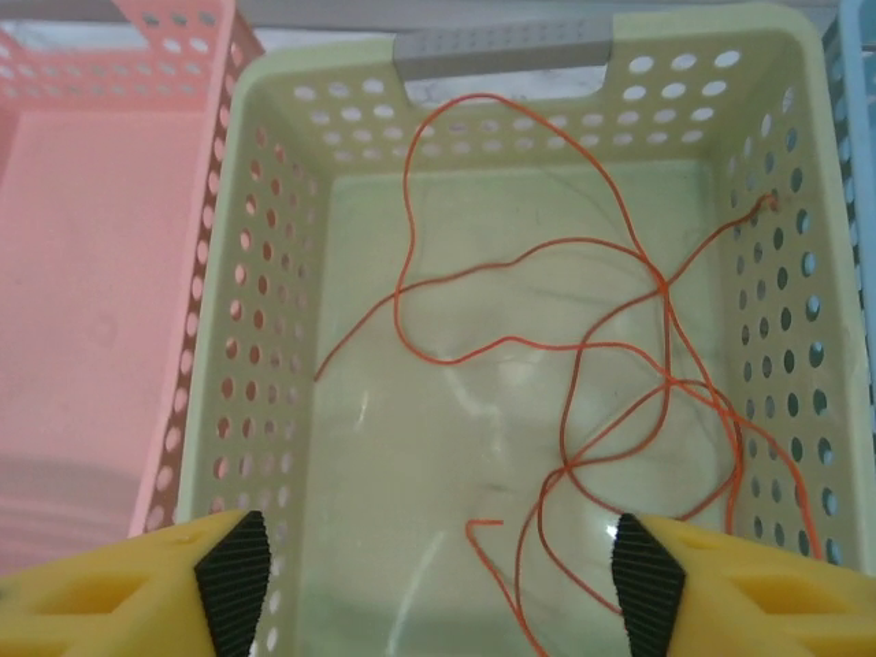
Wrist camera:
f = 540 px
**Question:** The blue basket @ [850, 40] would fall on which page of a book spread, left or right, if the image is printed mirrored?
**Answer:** Left.

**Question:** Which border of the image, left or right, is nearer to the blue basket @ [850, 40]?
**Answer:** Right.

